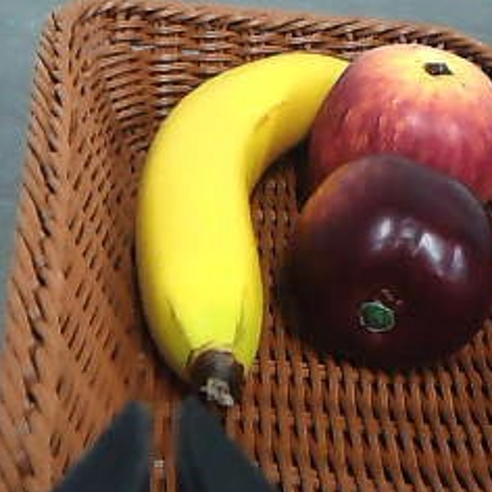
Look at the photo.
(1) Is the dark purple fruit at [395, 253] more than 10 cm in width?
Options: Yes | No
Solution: No
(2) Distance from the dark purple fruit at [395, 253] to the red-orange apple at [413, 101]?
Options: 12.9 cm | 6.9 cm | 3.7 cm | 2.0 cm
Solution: 6.9 cm
